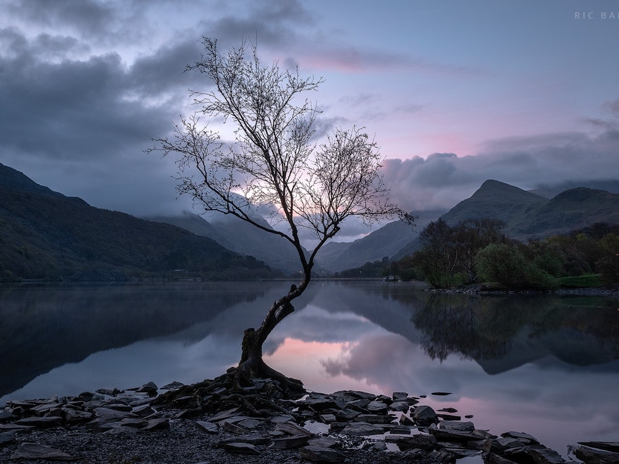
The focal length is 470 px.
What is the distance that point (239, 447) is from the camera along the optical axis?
31.5 ft

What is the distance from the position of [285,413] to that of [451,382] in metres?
7.68

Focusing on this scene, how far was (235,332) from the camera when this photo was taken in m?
32.3

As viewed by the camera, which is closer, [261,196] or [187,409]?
[187,409]

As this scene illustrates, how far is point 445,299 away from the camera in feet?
231

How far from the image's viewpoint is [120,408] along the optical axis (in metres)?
12.9

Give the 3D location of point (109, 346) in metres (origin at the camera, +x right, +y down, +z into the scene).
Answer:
(-11.45, 6.54, 26.76)

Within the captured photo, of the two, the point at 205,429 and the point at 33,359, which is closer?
the point at 205,429

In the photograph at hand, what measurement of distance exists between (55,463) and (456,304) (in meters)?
55.8

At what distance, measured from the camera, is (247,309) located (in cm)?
5224

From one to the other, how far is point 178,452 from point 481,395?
33.7ft

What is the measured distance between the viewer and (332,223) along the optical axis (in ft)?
62.0

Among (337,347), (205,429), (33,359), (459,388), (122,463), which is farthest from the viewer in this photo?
(337,347)

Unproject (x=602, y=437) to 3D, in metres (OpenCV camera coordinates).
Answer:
(6.94, 4.89, 11.43)

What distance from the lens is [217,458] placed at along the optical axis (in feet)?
30.2

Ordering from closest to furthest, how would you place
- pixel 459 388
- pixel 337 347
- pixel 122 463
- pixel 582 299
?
pixel 122 463 → pixel 459 388 → pixel 337 347 → pixel 582 299

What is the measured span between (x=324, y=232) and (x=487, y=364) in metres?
9.53

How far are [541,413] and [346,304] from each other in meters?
48.6

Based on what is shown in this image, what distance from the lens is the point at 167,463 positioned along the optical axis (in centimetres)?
874

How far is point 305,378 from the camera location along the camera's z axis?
19142 mm

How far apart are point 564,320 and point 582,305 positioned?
756 inches

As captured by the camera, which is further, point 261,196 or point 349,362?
point 349,362

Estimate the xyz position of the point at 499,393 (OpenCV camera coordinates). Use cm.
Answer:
(631, 535, 1589)
